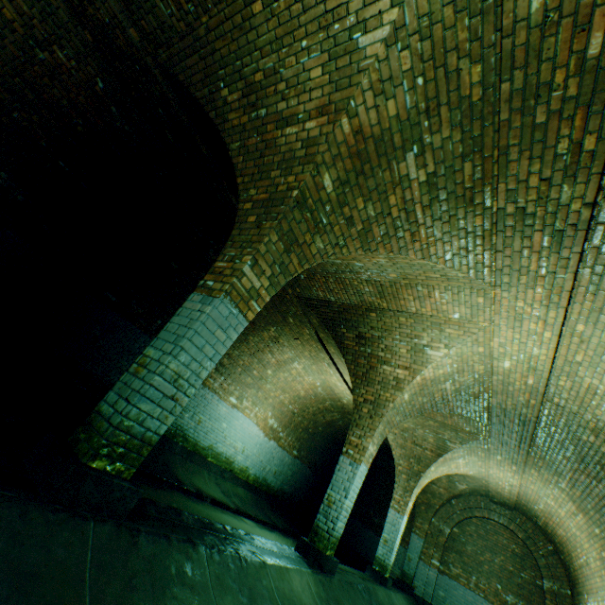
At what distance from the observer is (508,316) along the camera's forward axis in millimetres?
4531

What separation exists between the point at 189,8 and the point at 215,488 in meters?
10.4

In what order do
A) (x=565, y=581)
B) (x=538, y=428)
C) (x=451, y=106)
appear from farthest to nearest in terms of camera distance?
(x=565, y=581) → (x=538, y=428) → (x=451, y=106)

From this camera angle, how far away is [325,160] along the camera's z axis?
313 centimetres

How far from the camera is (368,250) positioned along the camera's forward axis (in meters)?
3.97

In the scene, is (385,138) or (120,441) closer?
(120,441)

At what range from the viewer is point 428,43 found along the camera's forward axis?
262 centimetres

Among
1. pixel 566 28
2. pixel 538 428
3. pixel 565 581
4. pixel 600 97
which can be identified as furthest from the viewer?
pixel 565 581

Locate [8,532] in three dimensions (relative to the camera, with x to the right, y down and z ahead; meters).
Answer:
(-1.54, 1.21, 1.59)

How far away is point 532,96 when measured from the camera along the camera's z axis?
2582 mm

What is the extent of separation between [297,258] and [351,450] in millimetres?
4690

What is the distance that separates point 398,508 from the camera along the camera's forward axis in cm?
946

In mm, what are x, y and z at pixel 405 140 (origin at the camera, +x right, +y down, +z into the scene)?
(1072, -1695, 3162)

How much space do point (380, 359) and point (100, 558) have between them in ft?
18.3

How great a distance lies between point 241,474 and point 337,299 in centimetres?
786

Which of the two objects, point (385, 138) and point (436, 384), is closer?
point (385, 138)

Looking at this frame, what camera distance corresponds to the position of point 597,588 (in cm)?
754

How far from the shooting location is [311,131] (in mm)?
3168

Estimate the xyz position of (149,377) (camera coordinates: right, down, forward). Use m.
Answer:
(-1.25, 0.62, 2.48)

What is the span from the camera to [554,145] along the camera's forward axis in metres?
2.75

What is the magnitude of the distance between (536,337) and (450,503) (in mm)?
11698

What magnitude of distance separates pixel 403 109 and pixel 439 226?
1491mm

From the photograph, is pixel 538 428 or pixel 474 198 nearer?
pixel 474 198
